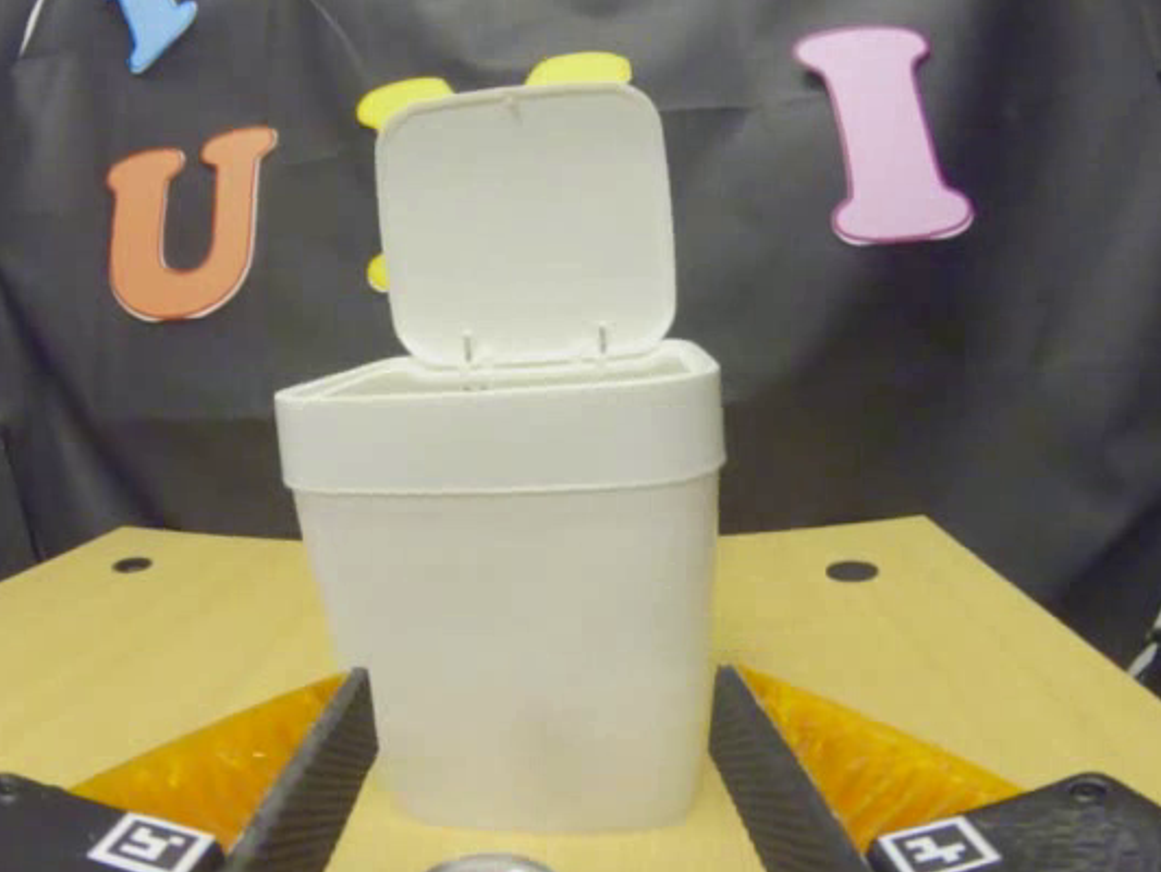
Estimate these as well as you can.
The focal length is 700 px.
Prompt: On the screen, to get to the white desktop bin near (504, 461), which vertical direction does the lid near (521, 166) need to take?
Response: down

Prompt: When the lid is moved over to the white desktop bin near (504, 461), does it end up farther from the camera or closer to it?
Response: closer

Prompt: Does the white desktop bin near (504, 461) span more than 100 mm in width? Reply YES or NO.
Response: YES

